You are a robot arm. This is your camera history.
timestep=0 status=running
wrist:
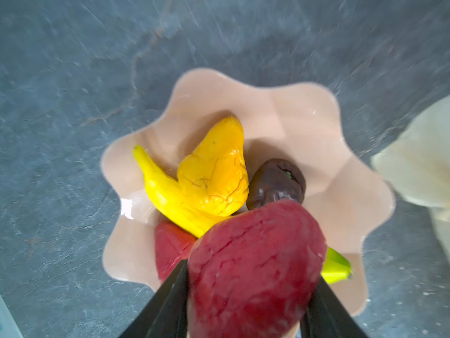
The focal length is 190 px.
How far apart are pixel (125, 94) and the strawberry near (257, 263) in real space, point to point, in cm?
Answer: 22.7
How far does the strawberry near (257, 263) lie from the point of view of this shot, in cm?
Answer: 6.9
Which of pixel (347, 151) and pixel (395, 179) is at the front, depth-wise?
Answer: pixel (347, 151)
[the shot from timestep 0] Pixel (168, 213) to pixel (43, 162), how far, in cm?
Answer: 18.7
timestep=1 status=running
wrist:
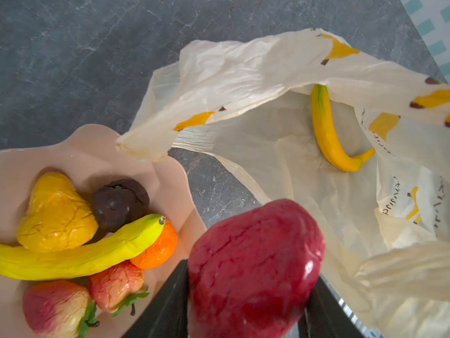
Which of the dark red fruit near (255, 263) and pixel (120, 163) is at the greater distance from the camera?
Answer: pixel (120, 163)
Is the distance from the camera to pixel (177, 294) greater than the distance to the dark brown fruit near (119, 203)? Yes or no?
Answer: no
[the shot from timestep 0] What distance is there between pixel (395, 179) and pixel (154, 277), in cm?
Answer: 28.5
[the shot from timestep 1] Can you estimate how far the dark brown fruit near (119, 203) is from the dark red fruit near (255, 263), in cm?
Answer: 21.3
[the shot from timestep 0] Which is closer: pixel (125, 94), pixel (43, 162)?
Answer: pixel (125, 94)
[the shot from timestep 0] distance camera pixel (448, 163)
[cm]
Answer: 18.5
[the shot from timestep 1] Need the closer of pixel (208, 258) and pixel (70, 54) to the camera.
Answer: pixel (208, 258)
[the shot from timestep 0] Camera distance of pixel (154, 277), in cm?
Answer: 21.1
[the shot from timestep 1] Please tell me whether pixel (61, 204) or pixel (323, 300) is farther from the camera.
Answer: pixel (61, 204)
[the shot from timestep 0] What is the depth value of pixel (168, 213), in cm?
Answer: 19.3
